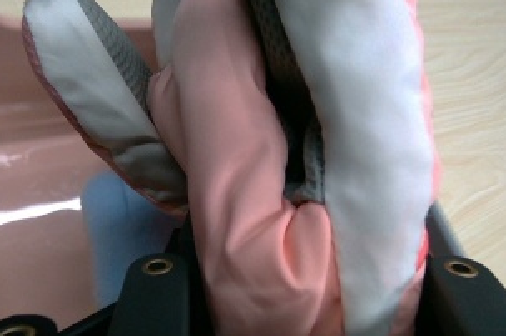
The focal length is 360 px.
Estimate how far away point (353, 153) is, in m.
0.063
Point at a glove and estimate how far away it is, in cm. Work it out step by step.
Location: (312, 238)
Endpoints: (188, 186), (435, 186)
Size in pixels = 435 − 188 = 247 px
Actual size ≈ 4.6 cm
Depth = focal length × actual size ÷ size in pixels = 360 × 4.6 ÷ 247 = 6.7 cm
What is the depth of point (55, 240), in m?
0.173
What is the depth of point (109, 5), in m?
0.241
